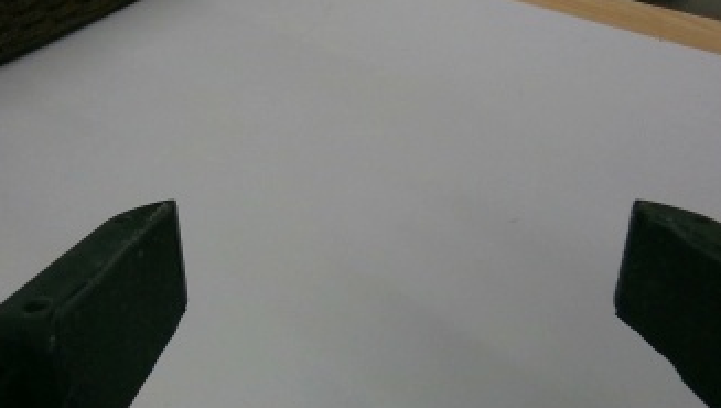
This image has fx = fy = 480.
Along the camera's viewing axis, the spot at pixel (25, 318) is 5.7cm out.
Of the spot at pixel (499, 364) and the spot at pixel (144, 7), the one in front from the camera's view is the spot at pixel (499, 364).
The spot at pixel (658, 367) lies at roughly 19.6cm from the camera.
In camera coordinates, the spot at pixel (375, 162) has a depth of 28.1cm.
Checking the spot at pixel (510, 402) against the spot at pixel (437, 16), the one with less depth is the spot at pixel (510, 402).
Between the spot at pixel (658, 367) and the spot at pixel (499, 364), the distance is 6.3cm.
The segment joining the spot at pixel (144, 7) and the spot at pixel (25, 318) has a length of 44.5cm.
